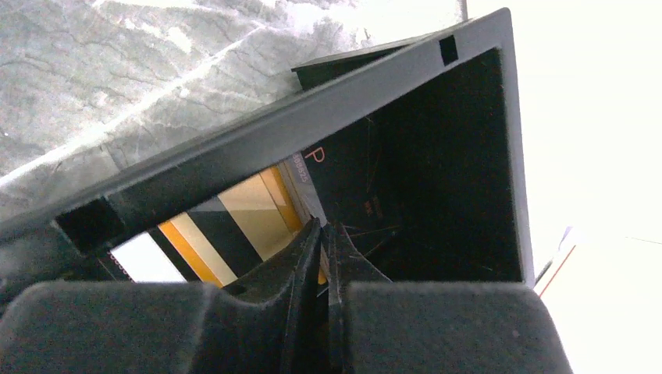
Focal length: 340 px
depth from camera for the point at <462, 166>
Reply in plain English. The point at <462, 166> sits 14.0 cm from the camera.
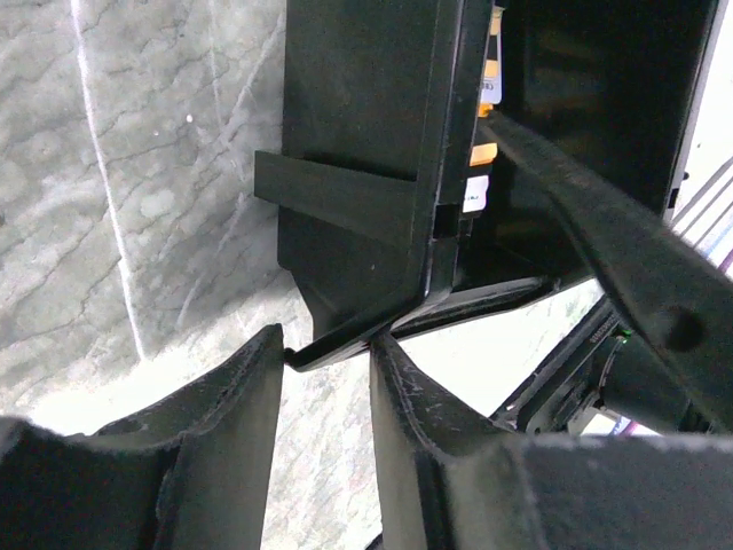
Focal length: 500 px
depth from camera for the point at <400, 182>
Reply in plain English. The point at <400, 182> sits 10.3 cm from the camera.
